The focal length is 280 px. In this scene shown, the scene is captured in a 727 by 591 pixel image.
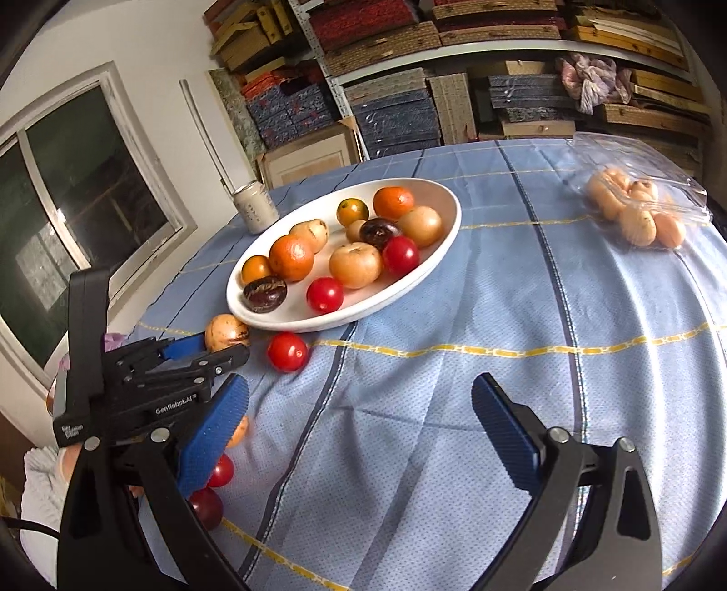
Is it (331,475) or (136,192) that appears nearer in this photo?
(331,475)

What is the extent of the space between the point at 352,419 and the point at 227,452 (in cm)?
10.2

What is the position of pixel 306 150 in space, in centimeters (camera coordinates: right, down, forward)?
(-27.3, -77.3, 129.3)

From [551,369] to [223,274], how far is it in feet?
1.455

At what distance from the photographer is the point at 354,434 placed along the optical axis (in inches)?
6.02

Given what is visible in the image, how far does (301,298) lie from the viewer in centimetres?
26.3

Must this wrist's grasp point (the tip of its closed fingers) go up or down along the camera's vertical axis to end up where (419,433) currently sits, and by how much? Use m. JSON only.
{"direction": "down", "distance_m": 0.038}

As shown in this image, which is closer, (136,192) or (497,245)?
(497,245)

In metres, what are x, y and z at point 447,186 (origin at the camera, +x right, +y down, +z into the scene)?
(0.128, -0.162, 0.367)

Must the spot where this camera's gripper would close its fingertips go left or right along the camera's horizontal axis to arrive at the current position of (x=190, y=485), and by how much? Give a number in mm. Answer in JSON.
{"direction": "left", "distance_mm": 50}

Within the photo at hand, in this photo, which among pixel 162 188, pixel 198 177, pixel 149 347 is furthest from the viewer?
pixel 198 177

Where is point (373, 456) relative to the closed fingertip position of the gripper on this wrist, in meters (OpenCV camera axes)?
(0.007, 0.052, 0.010)

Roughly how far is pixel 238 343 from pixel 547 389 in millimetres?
232

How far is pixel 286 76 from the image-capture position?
1239mm

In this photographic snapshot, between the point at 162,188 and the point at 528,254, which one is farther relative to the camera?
the point at 162,188

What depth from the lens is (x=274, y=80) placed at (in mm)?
1197

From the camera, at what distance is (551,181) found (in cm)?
28.9

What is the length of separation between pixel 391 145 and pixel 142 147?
130.0 centimetres

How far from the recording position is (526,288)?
0.186 m

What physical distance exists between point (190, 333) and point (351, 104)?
1.308 meters

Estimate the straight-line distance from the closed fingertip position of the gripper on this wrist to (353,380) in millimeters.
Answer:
60

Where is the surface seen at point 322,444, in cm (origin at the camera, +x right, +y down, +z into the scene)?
(-2.2, 9.0, 15.5)

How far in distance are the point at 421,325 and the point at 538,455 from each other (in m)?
0.145

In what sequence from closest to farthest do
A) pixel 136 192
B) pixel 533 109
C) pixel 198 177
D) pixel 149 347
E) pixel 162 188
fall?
1. pixel 149 347
2. pixel 533 109
3. pixel 136 192
4. pixel 162 188
5. pixel 198 177

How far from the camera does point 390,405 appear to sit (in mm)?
160

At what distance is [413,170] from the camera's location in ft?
1.524

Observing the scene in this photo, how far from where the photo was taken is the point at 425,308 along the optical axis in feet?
0.695
